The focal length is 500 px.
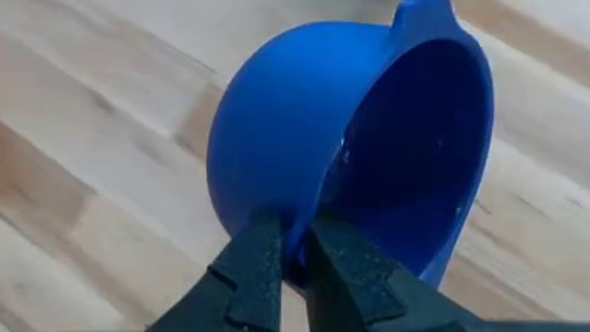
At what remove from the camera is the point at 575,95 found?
0.261m

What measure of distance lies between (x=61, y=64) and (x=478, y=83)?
22.5 centimetres

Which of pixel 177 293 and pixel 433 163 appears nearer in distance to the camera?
pixel 433 163

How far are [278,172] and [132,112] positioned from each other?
0.186m

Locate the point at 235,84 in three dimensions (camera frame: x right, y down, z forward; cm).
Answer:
(-1.5, -2.0, 12.1)

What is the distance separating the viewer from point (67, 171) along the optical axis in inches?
10.41

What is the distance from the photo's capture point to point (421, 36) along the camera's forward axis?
10.9 centimetres

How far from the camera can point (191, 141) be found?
0.264 meters

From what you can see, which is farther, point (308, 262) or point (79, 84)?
point (79, 84)

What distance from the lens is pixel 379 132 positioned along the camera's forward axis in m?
0.165

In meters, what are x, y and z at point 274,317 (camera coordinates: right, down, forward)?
(-0.003, 0.019, 0.063)

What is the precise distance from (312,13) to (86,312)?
0.652 ft

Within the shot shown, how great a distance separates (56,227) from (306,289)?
219 millimetres

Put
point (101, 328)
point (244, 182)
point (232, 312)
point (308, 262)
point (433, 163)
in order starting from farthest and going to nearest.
point (101, 328) → point (433, 163) → point (244, 182) → point (308, 262) → point (232, 312)

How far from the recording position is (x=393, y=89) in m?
0.156

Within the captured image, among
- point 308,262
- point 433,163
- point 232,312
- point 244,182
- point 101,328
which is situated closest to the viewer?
point 232,312

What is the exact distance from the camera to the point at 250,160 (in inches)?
4.36

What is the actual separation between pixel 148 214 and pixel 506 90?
0.193 m

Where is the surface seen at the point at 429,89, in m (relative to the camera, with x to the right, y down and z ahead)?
(0.039, -0.023, 0.151)

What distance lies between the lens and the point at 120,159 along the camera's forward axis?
0.867 ft

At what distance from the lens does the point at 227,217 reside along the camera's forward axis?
122 millimetres

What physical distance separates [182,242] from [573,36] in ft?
0.731
